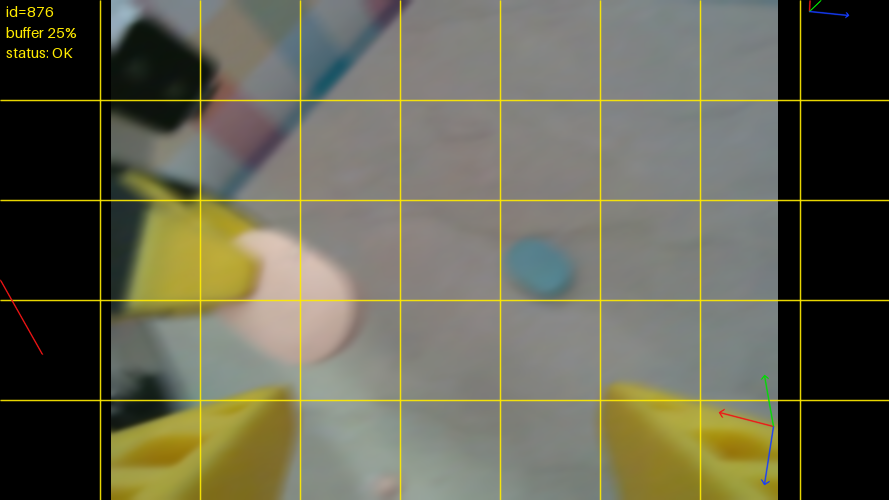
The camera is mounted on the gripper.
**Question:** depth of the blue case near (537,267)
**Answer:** Around 34.7 cm.

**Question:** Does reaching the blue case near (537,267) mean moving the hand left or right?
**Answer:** Right.

